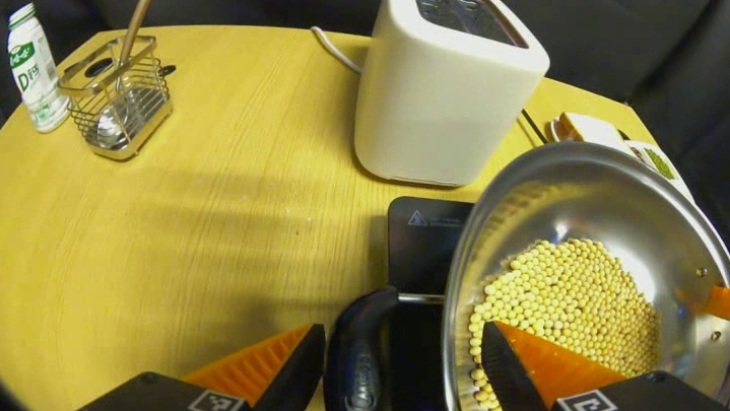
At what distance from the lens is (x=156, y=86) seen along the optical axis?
0.27 meters

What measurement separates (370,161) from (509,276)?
0.16m

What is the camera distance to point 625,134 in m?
0.46

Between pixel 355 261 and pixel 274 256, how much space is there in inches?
2.56

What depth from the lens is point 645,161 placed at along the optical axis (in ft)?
1.27

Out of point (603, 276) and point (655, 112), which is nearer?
point (603, 276)

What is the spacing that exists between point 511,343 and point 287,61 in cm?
44.0

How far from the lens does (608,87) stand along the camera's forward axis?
2.060 ft

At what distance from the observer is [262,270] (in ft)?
0.79

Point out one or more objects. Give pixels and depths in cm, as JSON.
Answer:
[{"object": "induction cooktop", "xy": [425, 237], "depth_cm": 22.1}, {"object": "pot", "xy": [597, 287], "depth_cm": 20.3}, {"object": "white toaster", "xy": [446, 84], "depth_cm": 20.2}]

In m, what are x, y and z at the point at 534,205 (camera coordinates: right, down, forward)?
(0.120, 0.002, 0.209)

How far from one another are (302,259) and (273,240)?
1.18 inches

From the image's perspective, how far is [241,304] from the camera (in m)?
0.22

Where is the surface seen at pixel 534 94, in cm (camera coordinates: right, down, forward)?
(27.7, -20.6, 45.4)

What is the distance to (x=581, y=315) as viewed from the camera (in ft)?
0.62

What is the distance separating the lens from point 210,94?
1.118ft

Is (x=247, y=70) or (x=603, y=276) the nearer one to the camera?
(x=603, y=276)

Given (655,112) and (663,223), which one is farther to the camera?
(655,112)
